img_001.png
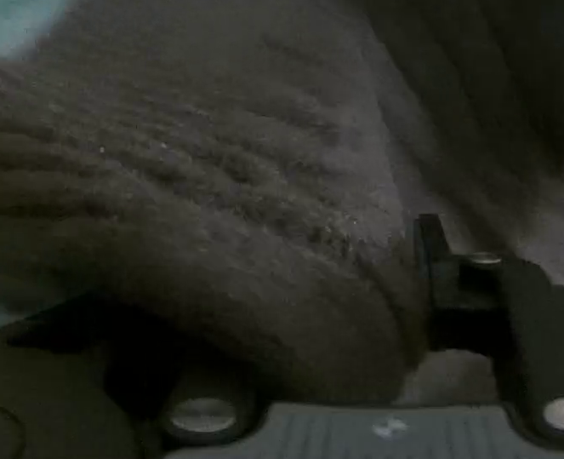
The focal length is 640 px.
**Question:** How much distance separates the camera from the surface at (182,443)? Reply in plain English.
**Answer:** Roughly 66 mm.

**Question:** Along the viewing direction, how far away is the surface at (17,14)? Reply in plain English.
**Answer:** I'd estimate 203 mm.

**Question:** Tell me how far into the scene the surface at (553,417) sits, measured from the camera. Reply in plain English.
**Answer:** The surface at (553,417) sits about 63 mm away.

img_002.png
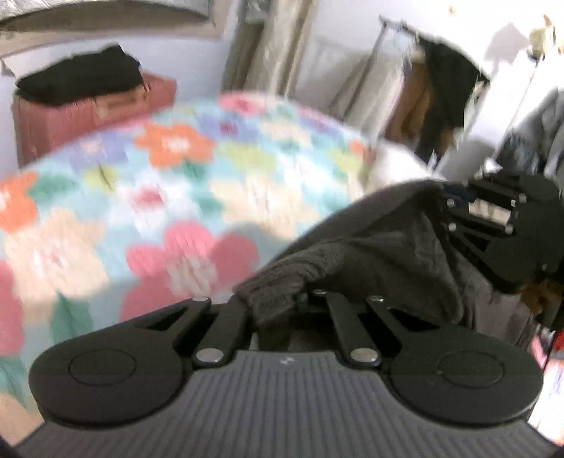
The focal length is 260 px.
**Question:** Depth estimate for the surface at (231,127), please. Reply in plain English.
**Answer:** Roughly 611 mm from the viewpoint.

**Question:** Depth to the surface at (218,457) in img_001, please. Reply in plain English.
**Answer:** I'd say 63 mm.

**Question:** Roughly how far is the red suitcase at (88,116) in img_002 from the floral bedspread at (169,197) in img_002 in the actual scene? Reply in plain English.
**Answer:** The distance is about 311 mm.

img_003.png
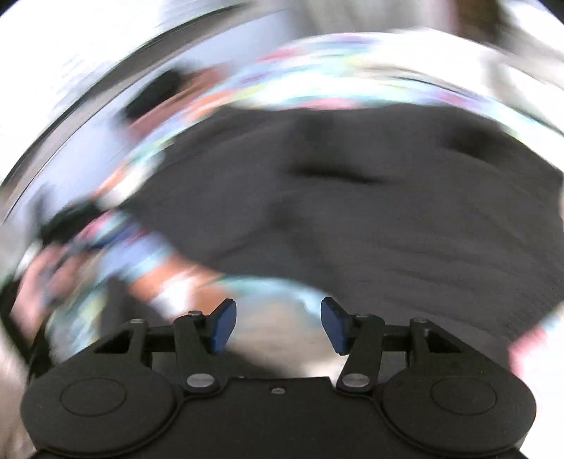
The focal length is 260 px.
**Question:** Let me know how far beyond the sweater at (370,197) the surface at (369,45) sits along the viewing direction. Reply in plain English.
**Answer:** Close to 315 mm.

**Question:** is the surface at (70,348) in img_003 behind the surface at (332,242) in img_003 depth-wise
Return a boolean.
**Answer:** true

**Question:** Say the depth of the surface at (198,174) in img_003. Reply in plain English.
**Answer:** 417 mm.

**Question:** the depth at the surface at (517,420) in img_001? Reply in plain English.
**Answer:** Maybe 64 mm.

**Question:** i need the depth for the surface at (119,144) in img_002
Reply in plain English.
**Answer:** 404 mm or so.

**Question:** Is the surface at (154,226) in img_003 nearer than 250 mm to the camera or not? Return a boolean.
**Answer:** false

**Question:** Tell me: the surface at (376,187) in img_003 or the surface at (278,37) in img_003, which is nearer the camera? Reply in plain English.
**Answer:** Going with the surface at (376,187) in img_003.

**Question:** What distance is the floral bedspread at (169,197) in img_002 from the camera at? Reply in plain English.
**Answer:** The depth is 359 mm.

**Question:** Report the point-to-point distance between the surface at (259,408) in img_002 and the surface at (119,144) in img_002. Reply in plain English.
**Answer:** Somewhere around 501 mm.

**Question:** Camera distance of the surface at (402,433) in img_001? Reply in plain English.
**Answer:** Its depth is about 64 mm.

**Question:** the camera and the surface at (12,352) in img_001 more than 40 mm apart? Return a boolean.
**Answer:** true

